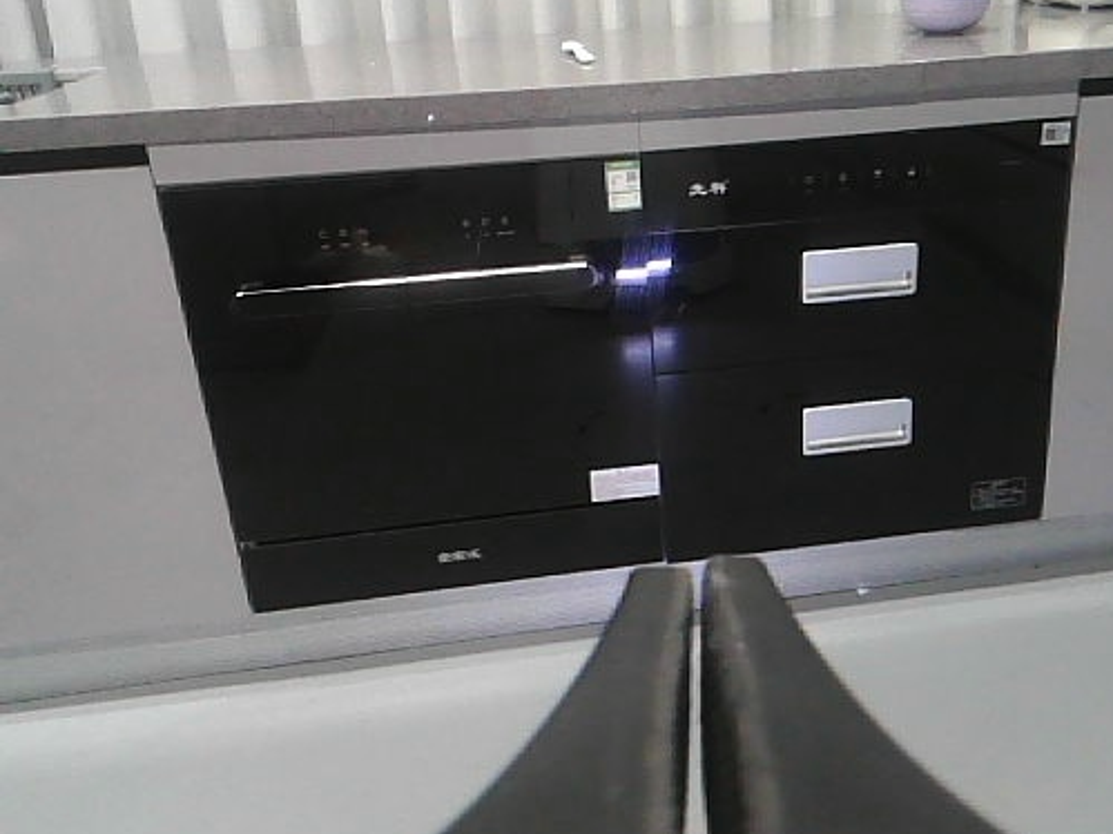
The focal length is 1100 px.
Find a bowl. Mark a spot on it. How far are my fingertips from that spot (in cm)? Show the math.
Where the fingertips would meet: at (690, 631), depth ~ 12.0 cm
Bowl: at (933, 7), depth ~ 158.7 cm
Ahead = object depth - fingertip depth = 158.7 - 12.0 = 146.7 cm
Right of the fingertips ~ 35.0 cm
Down from the fingertips ~ -52.7 cm
Distance = sqrt(ahead**2 + right**2 + down**2) = sqrt(146.7**2 + 35.0**2 + (-52.7)**2) = 159.8 cm
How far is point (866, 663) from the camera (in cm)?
157.6
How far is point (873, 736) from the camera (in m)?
0.082
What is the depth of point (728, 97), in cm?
137.4
